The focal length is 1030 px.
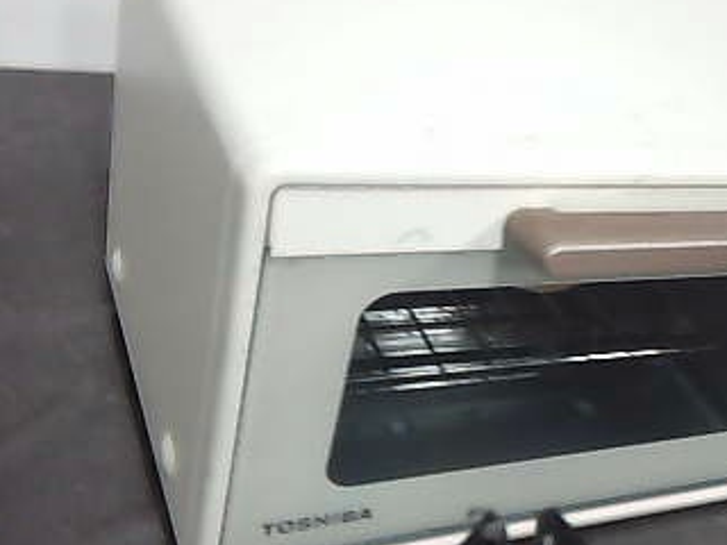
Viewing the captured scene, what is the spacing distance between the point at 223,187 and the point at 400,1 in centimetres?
14.1

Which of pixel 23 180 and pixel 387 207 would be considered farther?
pixel 23 180

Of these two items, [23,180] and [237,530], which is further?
[23,180]

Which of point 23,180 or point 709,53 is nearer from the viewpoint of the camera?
point 709,53

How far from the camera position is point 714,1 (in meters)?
0.508

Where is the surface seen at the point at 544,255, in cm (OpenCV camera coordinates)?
(5.3, -0.5, 30.1)

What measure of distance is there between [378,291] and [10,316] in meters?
0.271

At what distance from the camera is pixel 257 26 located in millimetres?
355

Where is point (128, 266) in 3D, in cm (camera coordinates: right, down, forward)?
(-10.0, -0.2, 46.9)

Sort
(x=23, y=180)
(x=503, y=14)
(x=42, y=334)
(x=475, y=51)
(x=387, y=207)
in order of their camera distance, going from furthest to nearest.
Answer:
(x=23, y=180) → (x=42, y=334) → (x=503, y=14) → (x=475, y=51) → (x=387, y=207)

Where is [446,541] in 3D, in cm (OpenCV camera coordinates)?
(3.3, 10.7, 40.8)

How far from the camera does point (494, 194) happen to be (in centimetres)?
30.5

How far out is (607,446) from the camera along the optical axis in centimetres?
42.1

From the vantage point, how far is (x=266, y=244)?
0.965 feet

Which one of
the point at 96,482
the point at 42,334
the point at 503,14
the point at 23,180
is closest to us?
the point at 503,14

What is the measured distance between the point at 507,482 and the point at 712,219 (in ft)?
0.452

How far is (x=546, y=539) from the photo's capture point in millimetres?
112

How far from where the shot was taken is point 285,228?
29.1 cm

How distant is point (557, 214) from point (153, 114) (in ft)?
0.528

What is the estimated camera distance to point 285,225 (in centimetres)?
29.1

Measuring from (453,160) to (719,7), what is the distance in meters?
0.270

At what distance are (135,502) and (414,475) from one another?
0.414 feet

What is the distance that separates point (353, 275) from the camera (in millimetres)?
310
